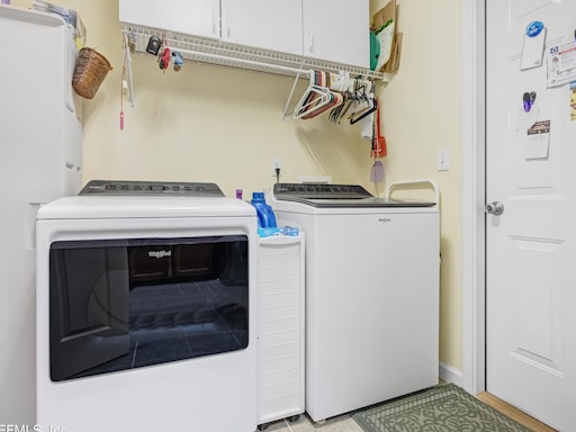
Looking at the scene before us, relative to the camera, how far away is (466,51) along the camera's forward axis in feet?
5.35

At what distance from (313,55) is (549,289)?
5.47 ft

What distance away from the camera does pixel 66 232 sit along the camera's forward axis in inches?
43.1

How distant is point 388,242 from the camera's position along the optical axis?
1.55 metres

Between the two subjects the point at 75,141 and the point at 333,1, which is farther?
the point at 333,1

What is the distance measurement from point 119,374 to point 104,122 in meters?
1.32

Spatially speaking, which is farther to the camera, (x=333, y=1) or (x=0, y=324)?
(x=333, y=1)

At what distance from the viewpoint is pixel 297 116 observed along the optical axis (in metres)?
2.17

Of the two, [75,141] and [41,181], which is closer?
[41,181]

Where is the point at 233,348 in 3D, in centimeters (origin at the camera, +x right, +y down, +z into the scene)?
(-21, 50, 130)

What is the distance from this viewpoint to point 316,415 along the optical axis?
4.67 ft

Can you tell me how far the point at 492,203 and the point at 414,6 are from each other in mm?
1259

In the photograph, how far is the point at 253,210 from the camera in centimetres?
131

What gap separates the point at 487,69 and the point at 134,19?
171 centimetres

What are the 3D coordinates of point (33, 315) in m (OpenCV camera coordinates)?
(-1.01, 0.39, 1.39)

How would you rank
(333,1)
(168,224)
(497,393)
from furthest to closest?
1. (333,1)
2. (497,393)
3. (168,224)

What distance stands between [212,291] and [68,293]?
1.51ft

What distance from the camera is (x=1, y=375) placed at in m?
1.36

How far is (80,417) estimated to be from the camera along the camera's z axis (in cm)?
112

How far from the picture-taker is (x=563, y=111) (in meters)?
1.32

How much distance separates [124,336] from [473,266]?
1.54m

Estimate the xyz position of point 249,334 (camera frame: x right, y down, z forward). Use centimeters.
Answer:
(-15, 46, 132)

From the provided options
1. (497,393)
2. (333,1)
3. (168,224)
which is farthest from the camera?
(333,1)
